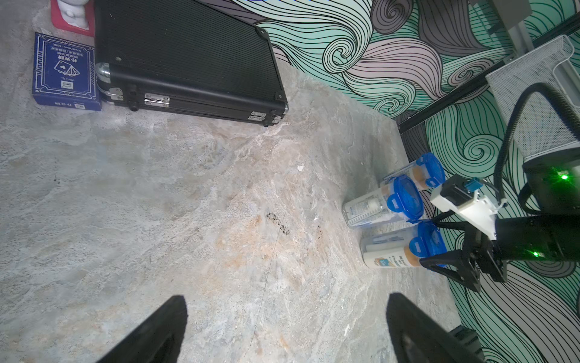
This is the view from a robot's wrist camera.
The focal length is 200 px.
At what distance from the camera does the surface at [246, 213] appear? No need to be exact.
about 36 cm
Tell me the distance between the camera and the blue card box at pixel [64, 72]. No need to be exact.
about 27 cm
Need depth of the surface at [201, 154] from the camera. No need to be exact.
about 35 cm
